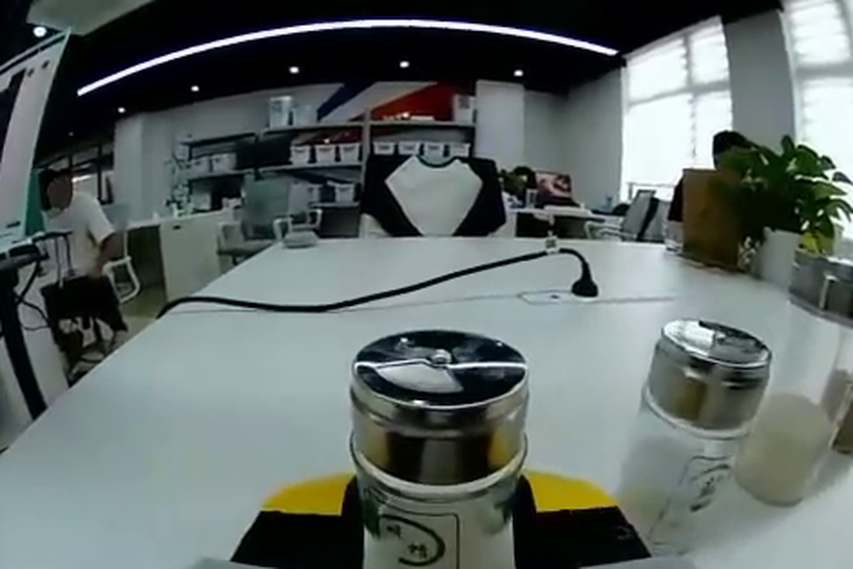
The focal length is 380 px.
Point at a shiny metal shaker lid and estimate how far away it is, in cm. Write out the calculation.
Pixel: (439, 395)
Edges: (354, 407), (524, 407)
Size in the image = 524 − 354 = 170 px
Real size ≈ 3.7 cm
Distance from the camera = focal length × real size ÷ size in the image = 380 × 3.7 ÷ 170 = 8.3 cm
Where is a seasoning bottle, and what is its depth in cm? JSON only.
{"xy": [705, 385], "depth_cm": 9.1}
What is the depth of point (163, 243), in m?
2.456
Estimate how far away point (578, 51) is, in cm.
381.9
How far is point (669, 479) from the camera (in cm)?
10.0
